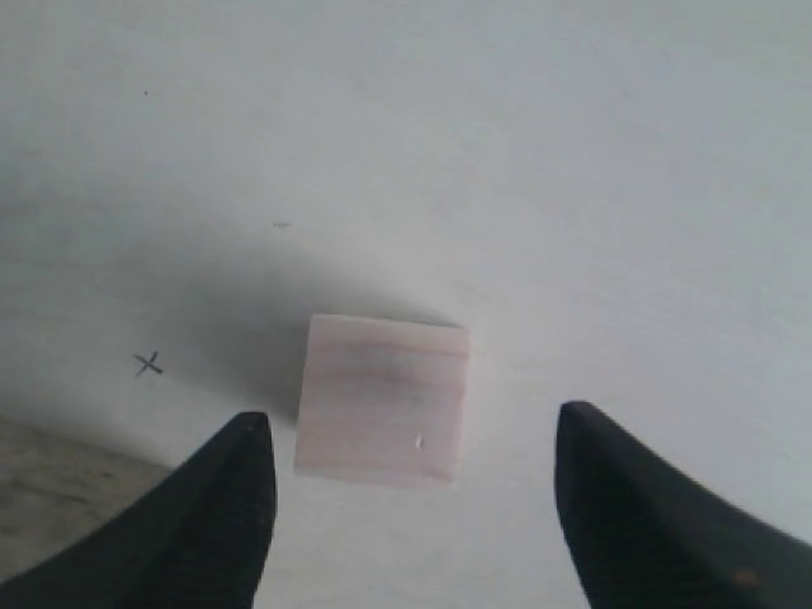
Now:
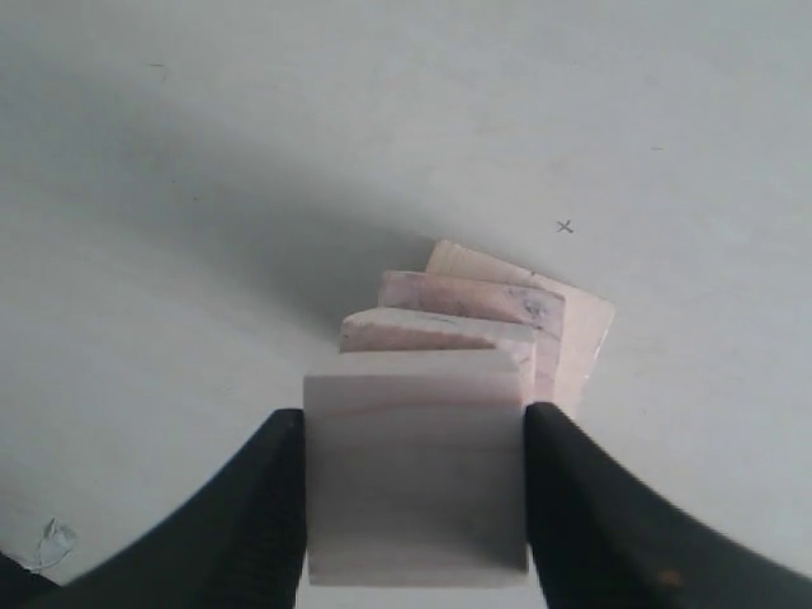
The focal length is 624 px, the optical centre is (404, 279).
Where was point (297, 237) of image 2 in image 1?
out of view
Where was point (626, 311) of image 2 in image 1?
hidden
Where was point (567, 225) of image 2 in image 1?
[152, 361]
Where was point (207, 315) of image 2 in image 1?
out of view
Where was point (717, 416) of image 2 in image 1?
out of view
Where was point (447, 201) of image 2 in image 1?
out of view
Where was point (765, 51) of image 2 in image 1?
[432, 59]
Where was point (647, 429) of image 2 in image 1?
out of view
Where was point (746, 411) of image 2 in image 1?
out of view
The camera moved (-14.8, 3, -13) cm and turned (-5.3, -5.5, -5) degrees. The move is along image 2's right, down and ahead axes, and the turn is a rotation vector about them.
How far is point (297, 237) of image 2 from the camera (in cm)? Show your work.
In image 1: out of view, so can't triangulate
Depth by eye ~ 35.9 cm
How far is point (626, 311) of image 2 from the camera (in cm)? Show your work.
In image 1: hidden, so can't triangulate
Depth by eye ~ 33.1 cm
